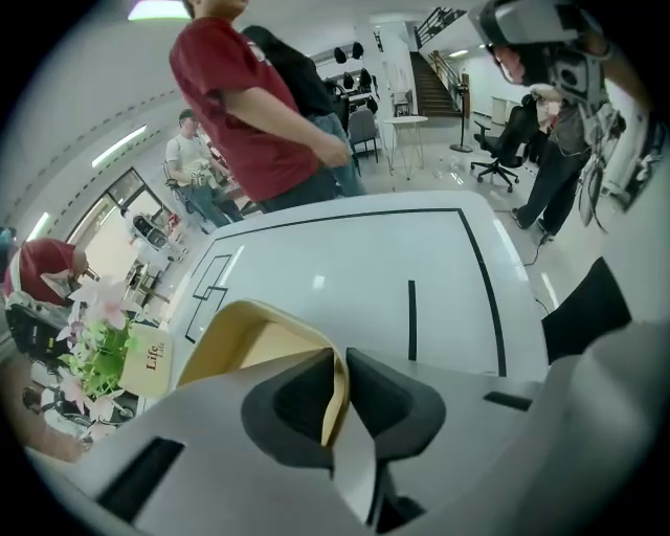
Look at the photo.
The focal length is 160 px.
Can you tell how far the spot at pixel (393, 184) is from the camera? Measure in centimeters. Maybe 172.1 cm.
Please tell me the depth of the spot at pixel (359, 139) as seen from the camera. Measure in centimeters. Roughly 175.8 cm.
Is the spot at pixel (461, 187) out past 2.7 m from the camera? No
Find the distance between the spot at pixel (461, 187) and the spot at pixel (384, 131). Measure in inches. 71.0 in
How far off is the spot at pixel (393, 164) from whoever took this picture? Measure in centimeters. About 202.4 cm from the camera.
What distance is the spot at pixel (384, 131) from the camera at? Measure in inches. Maybe 86.6 in.
